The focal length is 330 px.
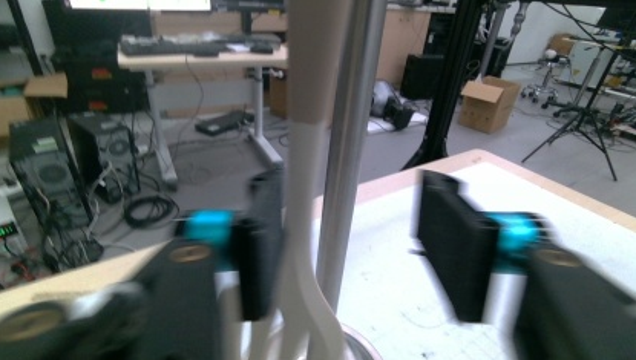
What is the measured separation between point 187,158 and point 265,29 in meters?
1.217

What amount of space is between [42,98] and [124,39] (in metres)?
0.938

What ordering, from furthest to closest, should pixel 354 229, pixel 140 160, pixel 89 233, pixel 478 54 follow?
pixel 478 54, pixel 140 160, pixel 89 233, pixel 354 229

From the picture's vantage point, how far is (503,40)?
3624mm

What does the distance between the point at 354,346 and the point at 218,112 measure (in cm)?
249.5

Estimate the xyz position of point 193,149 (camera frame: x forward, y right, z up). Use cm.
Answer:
(211.0, -79.1, 19.5)

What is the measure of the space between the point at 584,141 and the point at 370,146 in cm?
204.4

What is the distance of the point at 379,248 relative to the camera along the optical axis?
1.576 feet

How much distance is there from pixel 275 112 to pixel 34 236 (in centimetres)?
180.1

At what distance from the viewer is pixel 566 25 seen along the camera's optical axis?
14.611 ft

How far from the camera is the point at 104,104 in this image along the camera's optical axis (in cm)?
238.2

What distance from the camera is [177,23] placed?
5.915 ft

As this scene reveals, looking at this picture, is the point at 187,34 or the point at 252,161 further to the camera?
the point at 252,161

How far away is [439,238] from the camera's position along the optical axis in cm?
9.1

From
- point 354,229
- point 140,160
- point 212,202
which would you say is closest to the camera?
point 354,229

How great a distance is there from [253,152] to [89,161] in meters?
0.907

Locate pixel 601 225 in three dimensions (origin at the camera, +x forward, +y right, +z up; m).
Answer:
(0.584, 0.503, -0.082)

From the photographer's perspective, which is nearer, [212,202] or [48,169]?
[48,169]

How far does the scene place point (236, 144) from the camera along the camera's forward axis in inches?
87.18

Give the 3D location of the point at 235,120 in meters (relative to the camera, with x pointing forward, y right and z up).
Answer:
(2.447, -0.611, 0.441)

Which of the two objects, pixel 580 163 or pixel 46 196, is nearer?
pixel 46 196

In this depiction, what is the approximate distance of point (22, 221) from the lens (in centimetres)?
135.2

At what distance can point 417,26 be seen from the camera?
3460mm
